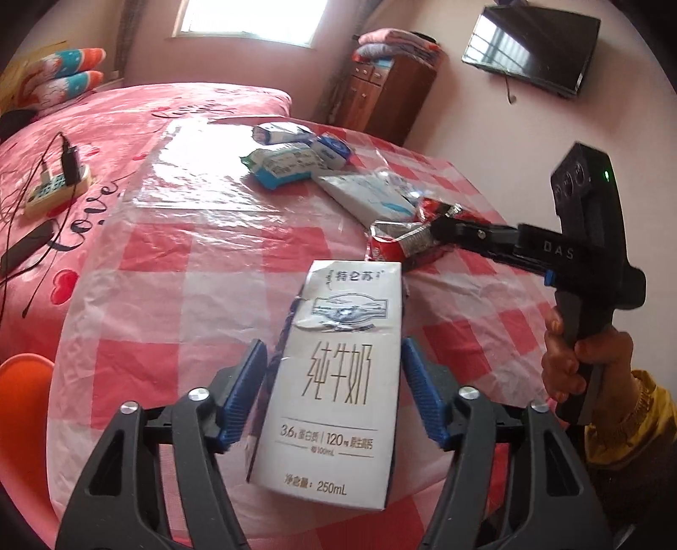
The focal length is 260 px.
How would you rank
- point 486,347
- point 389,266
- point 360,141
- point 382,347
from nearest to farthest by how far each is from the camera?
point 382,347, point 389,266, point 486,347, point 360,141

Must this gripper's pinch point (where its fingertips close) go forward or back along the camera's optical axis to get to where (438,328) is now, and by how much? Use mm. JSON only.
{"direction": "forward", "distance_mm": 64}

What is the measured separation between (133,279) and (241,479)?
14.2cm

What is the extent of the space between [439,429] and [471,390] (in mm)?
18

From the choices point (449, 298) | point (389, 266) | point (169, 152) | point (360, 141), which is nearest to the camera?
point (389, 266)

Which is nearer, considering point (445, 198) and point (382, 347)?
point (382, 347)

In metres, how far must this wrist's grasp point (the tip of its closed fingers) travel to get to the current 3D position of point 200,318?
0.082

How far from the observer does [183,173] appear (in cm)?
23.7

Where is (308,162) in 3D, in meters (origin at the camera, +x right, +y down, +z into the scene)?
(-0.030, -0.133, 0.281)

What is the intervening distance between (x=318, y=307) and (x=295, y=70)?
8.794ft

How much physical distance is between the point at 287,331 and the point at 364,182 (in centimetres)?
22.3

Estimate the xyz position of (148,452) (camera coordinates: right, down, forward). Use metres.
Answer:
(-0.058, 0.055, 0.051)

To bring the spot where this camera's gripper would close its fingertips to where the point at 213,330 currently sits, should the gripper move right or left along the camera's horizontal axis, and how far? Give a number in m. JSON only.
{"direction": "left", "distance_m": 0.071}

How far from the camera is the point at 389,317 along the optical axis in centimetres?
12.0

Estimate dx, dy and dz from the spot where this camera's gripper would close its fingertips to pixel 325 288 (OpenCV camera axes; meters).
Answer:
(-0.005, -0.028, 0.006)

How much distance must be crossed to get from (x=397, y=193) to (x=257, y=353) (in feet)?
0.823

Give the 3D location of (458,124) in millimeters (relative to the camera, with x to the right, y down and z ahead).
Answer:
(646, -797, 1076)

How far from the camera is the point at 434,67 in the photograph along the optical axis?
1.163 metres

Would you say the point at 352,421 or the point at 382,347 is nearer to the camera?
the point at 352,421

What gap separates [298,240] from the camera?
0.707ft

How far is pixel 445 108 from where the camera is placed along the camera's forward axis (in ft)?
3.787

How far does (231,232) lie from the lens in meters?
0.198

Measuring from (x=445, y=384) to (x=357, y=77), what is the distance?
2315 millimetres

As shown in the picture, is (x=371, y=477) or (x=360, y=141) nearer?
(x=371, y=477)

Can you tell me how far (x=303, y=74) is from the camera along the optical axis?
6.346 ft

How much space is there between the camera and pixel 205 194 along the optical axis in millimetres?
222

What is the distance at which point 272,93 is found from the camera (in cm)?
112.3
